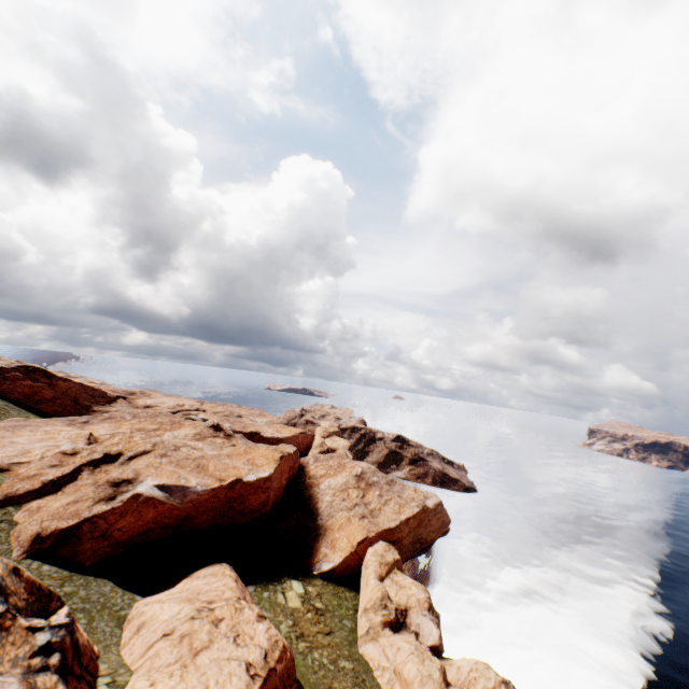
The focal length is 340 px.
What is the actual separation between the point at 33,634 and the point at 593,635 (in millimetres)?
50812

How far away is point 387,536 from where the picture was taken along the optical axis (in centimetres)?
4316

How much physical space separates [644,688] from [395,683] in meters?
25.3

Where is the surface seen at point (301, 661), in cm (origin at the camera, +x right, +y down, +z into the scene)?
(-312, 2325, 2527)

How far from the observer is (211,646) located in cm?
2061

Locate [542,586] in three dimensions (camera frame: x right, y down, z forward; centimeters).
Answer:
(2650, 3243, 4622)

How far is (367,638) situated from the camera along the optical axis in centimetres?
2961

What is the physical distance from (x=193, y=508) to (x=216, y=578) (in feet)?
27.8

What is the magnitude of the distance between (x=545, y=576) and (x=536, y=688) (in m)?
22.1

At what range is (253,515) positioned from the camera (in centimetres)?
4397

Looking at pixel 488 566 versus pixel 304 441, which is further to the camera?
pixel 304 441

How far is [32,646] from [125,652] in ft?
28.0

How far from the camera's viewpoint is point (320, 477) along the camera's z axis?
61.3 metres

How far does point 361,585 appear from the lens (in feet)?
120

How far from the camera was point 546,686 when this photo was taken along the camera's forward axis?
3053 cm

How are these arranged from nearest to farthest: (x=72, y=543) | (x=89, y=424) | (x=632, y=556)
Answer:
(x=72, y=543), (x=89, y=424), (x=632, y=556)

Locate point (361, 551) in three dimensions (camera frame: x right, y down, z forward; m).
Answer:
(1.98, 24.53, 40.78)

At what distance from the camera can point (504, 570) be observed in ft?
160

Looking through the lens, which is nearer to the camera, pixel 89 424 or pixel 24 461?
pixel 24 461

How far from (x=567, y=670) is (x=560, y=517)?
47.9m

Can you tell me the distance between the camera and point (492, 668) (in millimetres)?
29141

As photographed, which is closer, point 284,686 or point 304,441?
point 284,686

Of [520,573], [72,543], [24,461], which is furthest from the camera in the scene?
[520,573]
